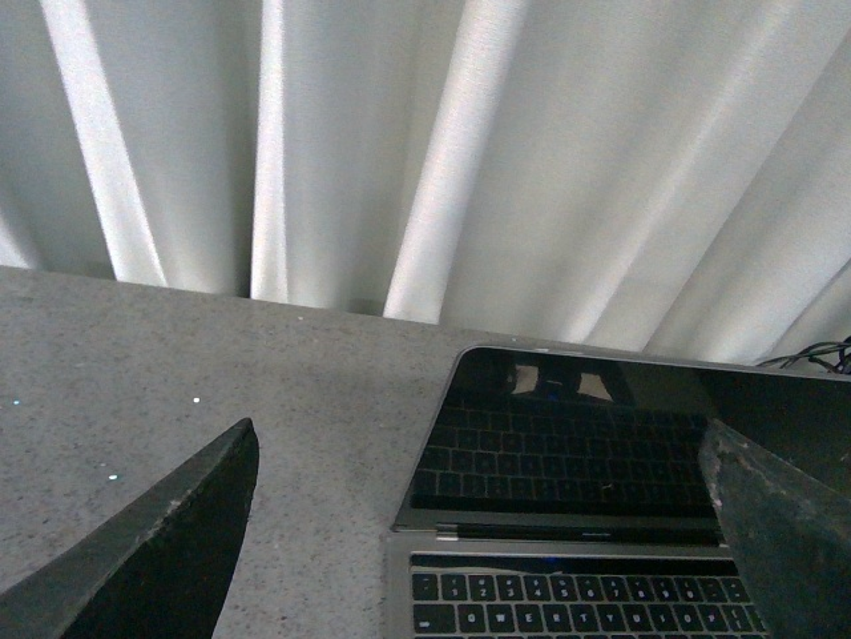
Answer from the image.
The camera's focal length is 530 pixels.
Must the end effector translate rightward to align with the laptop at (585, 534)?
yep
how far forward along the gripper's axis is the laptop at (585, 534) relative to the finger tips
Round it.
7 in
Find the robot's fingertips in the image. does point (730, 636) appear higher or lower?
lower
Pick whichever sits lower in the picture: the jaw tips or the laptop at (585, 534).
the laptop at (585, 534)
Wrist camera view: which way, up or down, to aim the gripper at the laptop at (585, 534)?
down
